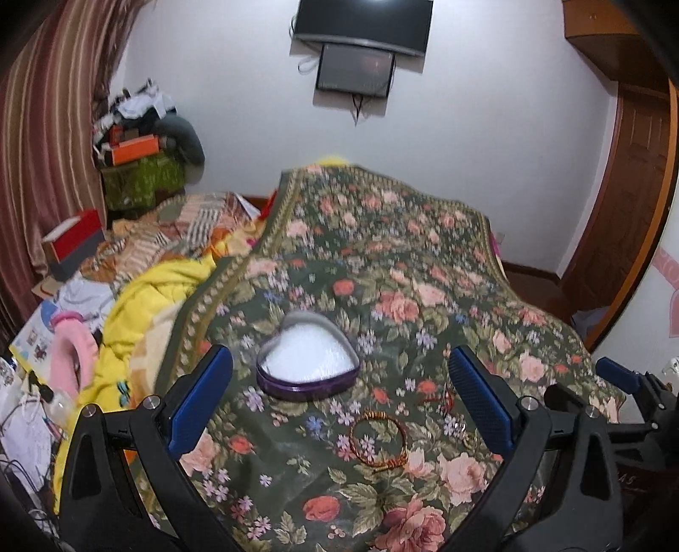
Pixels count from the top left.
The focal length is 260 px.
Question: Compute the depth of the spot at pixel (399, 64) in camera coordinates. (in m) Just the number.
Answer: 1.089

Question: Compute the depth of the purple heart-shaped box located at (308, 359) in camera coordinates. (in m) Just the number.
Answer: 0.246

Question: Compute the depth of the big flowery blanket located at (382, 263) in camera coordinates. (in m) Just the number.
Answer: 0.427

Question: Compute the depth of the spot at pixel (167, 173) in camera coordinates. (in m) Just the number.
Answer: 1.232

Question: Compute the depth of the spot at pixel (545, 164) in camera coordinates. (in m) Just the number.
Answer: 1.308

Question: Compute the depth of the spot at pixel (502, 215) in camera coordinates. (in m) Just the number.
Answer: 1.575

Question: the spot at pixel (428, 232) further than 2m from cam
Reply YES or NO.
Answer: NO.

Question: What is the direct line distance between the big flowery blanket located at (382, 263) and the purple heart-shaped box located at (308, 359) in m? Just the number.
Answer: 0.230

